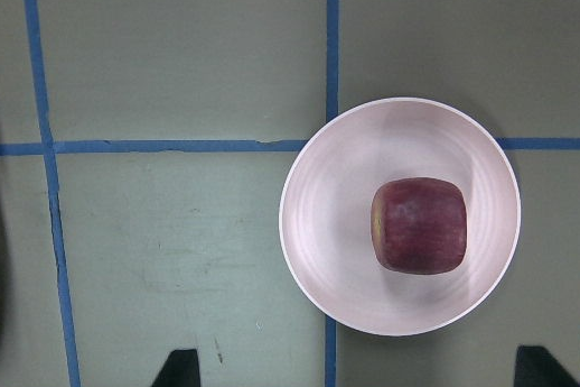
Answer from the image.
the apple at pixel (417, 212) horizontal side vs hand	right
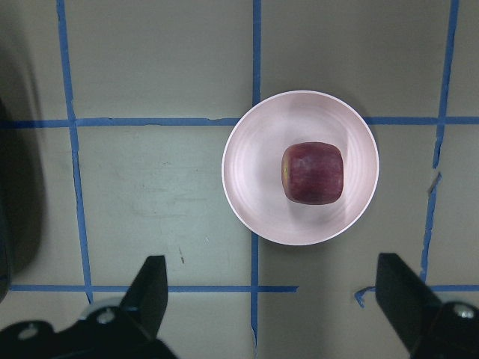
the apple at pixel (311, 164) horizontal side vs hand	right
